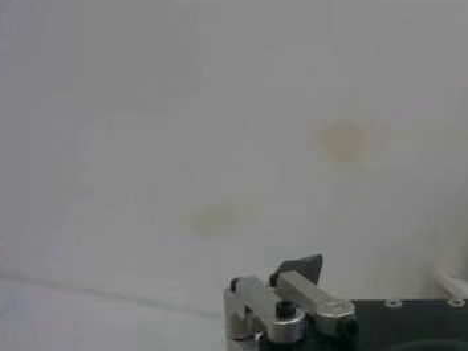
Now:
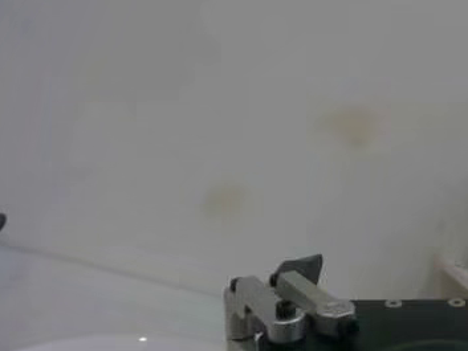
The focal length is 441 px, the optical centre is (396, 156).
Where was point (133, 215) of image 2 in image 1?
[125, 239]
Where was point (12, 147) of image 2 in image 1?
[3, 177]
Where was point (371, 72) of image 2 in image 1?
[358, 87]
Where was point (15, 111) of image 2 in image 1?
[4, 141]
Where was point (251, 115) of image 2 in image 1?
[239, 135]
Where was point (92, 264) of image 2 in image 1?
[85, 289]
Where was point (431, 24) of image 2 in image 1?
[416, 37]
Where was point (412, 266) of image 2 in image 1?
[407, 279]
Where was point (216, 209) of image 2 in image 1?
[208, 230]
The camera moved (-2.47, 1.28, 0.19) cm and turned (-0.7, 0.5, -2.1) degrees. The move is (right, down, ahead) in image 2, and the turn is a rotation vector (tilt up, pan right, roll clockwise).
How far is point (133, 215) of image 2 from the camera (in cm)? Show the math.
In image 1: (125, 239)
Lens distortion: small
Without the rotation = (125, 239) rotated by (0.7, -0.5, 2.1) degrees = (117, 224)
Parallax in x = 117 − 133 = -16 px
Pixels from centre = 117 − 396 = -279 px
Depth = (focal length × move right − pixels from centre × move ahead) / parallax = (441 × (-2.47) − (-279) × 0.19) / (-16) = (-1089.27 − (-53.01)) / (-16) = -1036.26 / (-16) = 64.8 cm
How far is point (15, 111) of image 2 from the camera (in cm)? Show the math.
In image 1: (4, 141)
Lens distortion: small
Without the rotation = (4, 141) rotated by (0.7, -0.5, 2.1) degrees = (-2, 121)
Parallax in x = -2 − 15 = -17 px
Pixels from centre = -2 − 396 = -398 px
Depth = (focal length × move right − pixels from centre × move ahead) / parallax = (441 × (-2.47) − (-398) × 0.19) / (-17) = (-1089.27 − (-75.62)) / (-17) = -1013.65 / (-17) = 59.6 cm
